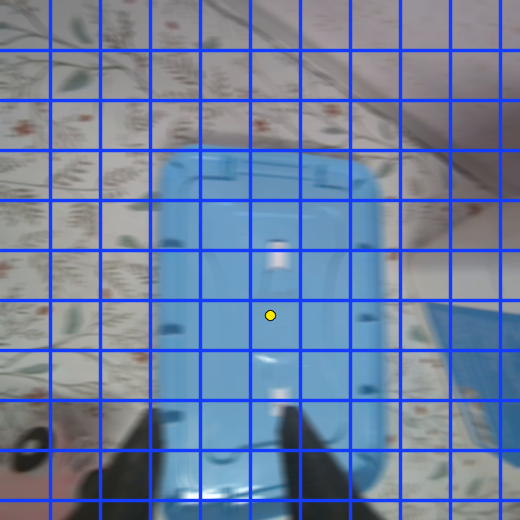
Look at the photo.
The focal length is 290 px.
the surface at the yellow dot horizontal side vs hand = right
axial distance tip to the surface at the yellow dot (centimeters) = 18.0
